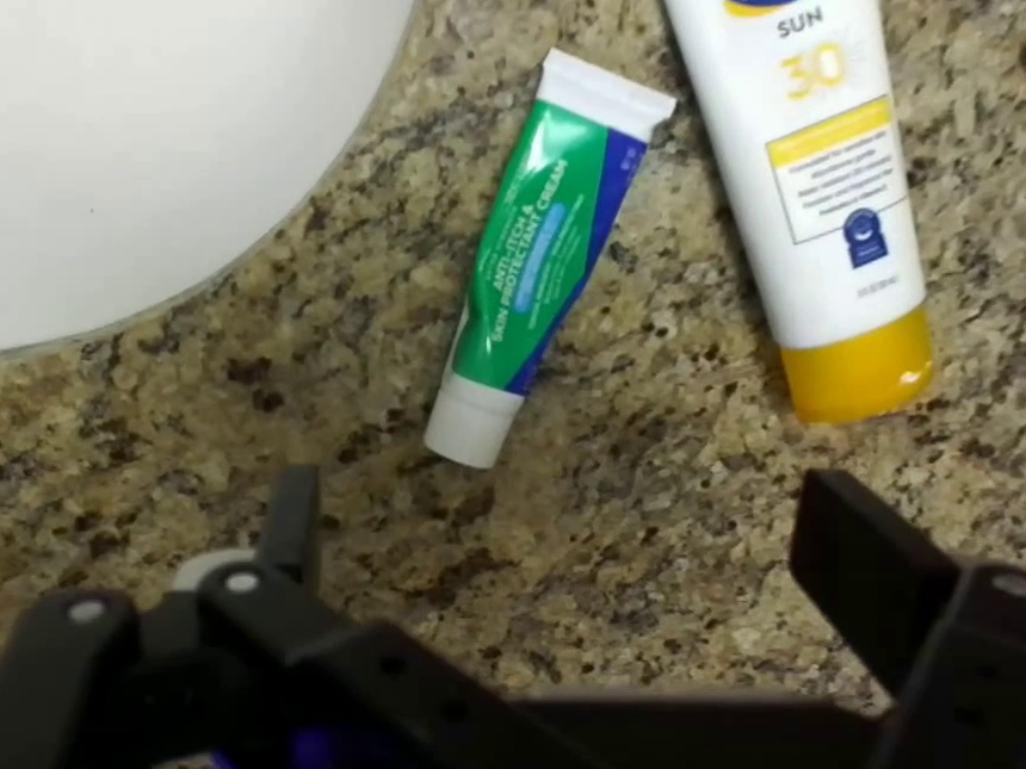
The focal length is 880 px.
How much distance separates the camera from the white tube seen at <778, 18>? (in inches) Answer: 8.9
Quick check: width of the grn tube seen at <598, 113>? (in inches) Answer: 1.3
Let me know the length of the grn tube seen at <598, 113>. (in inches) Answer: 4.5
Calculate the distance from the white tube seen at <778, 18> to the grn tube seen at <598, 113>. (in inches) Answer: 2.0
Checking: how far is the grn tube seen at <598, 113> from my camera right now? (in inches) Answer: 9.2
